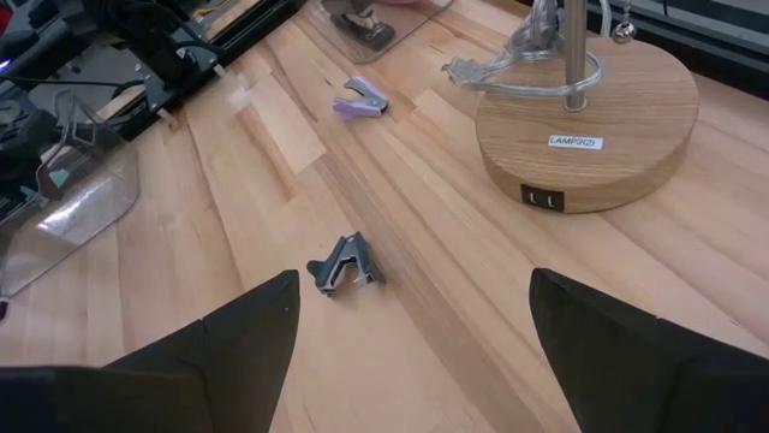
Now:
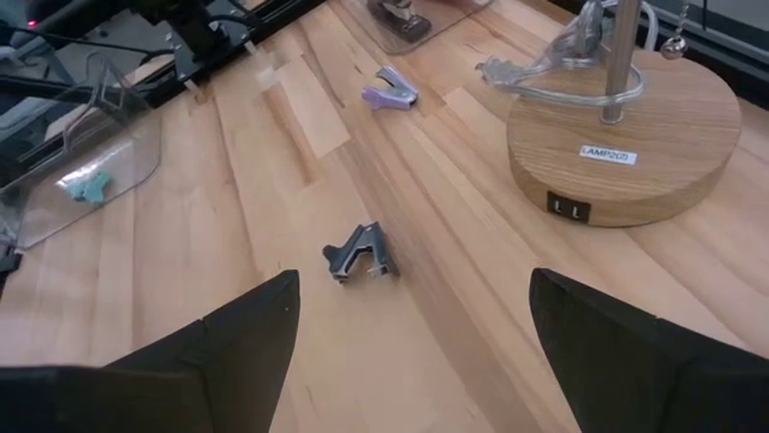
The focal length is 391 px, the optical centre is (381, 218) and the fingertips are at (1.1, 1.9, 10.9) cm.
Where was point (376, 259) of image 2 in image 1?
[361, 269]
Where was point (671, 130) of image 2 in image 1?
[632, 112]
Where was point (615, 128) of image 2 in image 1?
[580, 115]
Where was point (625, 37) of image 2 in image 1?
[576, 26]
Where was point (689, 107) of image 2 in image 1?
[647, 88]
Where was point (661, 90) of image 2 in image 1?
[619, 74]
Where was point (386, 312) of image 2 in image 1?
[376, 320]
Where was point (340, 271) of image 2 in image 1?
[326, 284]
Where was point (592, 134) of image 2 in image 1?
[559, 123]
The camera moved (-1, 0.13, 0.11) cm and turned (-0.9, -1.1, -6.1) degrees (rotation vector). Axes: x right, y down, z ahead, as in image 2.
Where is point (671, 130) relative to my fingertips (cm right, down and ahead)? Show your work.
In image 1: (632, 112)
Lens distortion: small
Corrected for the turn = (632, 112) rotated by (0.9, 1.1, 6.1) degrees = (654, 132)
Parallax in x = 654 − 671 = -17 px
Pixels from centre = 654 − 381 = 273 px
Depth = (focal length × move right − pixels from centre × move ahead) ÷ parallax = (391 × (-1) − 273 × 0.11) ÷ (-17) = (-391 − 30.03) ÷ (-17) = -421.03 ÷ (-17) = 24.8 cm
Right of the camera ≈ 18.6 cm
Down from the camera ≈ -5.7 cm
From the fingertips = (right, down, depth) − fingertips = (18.6, -5.7, 24.8) − (1.1, 1.9, 10.9) = (17.5, -7.6, 13.9) cm
Is that point where the fingertips would close? no
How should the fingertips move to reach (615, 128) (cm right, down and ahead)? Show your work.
In image 1: (580, 115)
Lens distortion: small, but there's too little parallax to triangulate reliably
Estimated depth ≈ 26.3 cm
Right of the camera ≈ 15.9 cm
Down from the camera ≈ -6.2 cm
From the fingertips = (right, down, depth) − fingertips = (15.9, -6.2, 26.3) − (1.1, 1.9, 10.9) = (14.8, -8.1, 15.4) cm
Is that point where the fingertips would close? no
